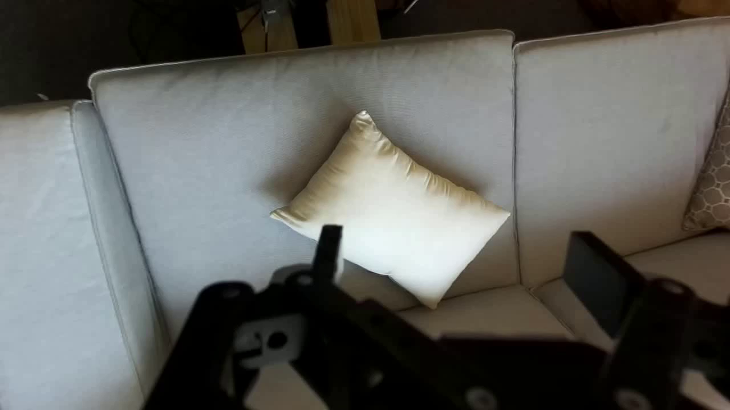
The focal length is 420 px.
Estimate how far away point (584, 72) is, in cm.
100.6
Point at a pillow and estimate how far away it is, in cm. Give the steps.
Pixel: (393, 210)
Edges: (321, 166), (465, 267)
Size in pixels = √((465 - 321)² + (267 - 166)²) = 176 px
True size ≈ 36.8 cm
Distance = focal length × true size / size in pixels = 420 × 36.8 / 176 = 87.8 cm
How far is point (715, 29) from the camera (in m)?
1.073
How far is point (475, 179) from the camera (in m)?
0.987
